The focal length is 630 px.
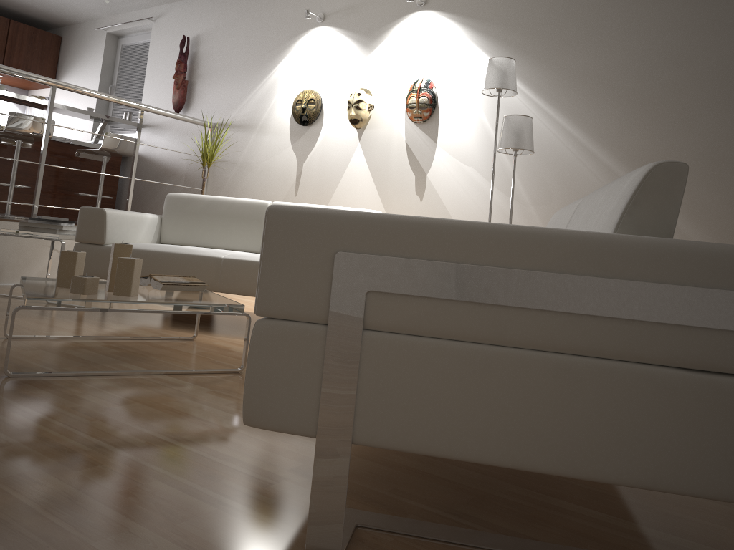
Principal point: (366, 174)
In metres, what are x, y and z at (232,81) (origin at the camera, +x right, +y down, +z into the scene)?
(-1.24, -0.86, 5.80)

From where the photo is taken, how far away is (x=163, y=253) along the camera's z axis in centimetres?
341

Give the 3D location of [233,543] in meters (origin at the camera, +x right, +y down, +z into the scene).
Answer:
(-0.23, 0.62, 1.06)

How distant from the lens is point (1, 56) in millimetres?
7101

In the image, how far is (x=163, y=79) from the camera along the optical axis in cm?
641

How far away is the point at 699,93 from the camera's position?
11.6 feet

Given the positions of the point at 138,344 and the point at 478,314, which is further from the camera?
the point at 138,344

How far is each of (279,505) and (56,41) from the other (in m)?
7.68

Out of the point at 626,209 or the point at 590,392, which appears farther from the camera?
the point at 626,209

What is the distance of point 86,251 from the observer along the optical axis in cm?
349

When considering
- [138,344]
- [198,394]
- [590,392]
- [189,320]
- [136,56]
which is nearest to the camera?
[590,392]

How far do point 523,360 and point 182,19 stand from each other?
605 cm

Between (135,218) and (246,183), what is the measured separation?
1.74 m

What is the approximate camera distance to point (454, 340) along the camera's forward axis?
3.47ft

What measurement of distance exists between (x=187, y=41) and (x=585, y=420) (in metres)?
5.84

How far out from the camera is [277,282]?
1111mm

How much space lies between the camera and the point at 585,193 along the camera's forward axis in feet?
12.5

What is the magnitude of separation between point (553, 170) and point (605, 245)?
303 centimetres

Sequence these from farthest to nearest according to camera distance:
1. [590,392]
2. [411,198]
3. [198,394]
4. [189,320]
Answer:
1. [411,198]
2. [189,320]
3. [198,394]
4. [590,392]

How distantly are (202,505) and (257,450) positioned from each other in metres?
0.34

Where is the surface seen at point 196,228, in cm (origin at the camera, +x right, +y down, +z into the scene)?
(-110, 34, 405)

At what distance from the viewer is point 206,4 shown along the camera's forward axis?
20.3ft

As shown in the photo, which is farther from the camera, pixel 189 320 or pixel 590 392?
pixel 189 320
